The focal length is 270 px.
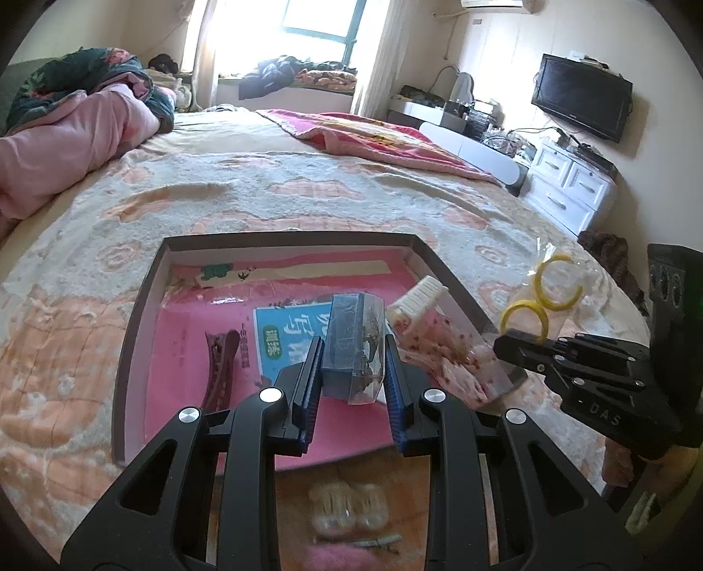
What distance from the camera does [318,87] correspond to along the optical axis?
7.202 ft

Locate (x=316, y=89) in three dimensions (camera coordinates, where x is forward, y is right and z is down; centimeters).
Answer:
(220.2, -33.7, -189.4)

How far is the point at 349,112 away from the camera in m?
2.439

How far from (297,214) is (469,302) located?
0.270m

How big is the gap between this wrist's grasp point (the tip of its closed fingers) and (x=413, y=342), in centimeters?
10.3

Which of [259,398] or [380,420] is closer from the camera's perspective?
[259,398]

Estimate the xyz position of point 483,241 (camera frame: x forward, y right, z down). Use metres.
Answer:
(0.461, 0.250, -0.072)

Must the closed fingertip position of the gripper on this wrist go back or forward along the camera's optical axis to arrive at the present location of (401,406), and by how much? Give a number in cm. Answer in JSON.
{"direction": "back", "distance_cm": 5.5}

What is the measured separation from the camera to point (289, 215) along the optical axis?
38.7 centimetres

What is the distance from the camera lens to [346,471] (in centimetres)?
14.1

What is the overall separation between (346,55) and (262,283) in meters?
3.500

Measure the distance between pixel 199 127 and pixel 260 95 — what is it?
65.77 inches

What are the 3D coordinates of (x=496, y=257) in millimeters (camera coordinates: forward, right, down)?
(423, 255, -39)

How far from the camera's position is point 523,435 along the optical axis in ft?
0.182

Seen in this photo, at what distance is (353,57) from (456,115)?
157.6 cm

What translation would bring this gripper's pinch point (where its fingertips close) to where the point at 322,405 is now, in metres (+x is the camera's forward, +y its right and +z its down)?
(0.047, -0.020, 0.054)

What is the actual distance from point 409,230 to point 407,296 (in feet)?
0.721

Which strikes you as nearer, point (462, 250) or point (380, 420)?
point (380, 420)

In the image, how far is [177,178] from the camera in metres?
0.424

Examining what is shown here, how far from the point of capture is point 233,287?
25.0 centimetres

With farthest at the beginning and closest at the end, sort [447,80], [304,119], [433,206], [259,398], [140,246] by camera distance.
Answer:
[447,80] > [304,119] > [433,206] > [140,246] > [259,398]

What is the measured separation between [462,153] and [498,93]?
2.616ft

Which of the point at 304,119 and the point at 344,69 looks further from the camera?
the point at 344,69

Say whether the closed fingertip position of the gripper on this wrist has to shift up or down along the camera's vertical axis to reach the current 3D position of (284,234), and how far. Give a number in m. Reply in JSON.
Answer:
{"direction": "up", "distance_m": 0.083}

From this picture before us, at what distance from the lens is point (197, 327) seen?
20.2 centimetres

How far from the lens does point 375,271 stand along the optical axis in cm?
31.7

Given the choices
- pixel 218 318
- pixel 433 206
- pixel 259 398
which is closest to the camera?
pixel 259 398
